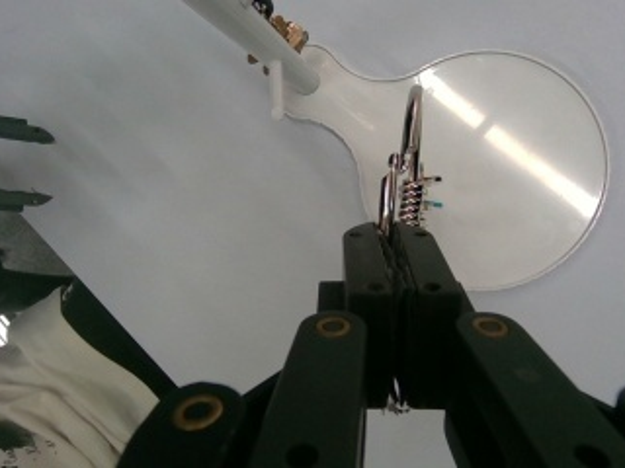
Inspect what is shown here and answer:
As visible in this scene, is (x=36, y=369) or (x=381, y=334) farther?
(x=36, y=369)

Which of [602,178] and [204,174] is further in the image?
[204,174]

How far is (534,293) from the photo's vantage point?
294 mm

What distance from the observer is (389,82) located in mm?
314

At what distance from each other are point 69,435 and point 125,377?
82 millimetres

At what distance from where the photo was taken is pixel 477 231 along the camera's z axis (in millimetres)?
294

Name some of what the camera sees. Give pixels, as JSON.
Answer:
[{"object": "key ring", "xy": [411, 147]}]

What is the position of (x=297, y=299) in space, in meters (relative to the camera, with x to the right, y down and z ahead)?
(-0.011, 0.054, 0.353)

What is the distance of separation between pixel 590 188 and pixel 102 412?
526 millimetres

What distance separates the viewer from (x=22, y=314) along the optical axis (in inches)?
22.66

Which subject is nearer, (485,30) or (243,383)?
(485,30)

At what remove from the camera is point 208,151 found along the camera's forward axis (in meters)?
0.37

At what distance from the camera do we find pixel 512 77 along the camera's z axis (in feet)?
0.94

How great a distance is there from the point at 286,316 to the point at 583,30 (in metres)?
0.30

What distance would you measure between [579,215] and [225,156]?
0.902 feet

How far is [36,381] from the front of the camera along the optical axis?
0.52 m

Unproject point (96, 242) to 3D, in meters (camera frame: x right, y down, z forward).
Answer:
(-0.200, 0.008, 0.414)

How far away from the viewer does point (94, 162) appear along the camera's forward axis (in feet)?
1.34
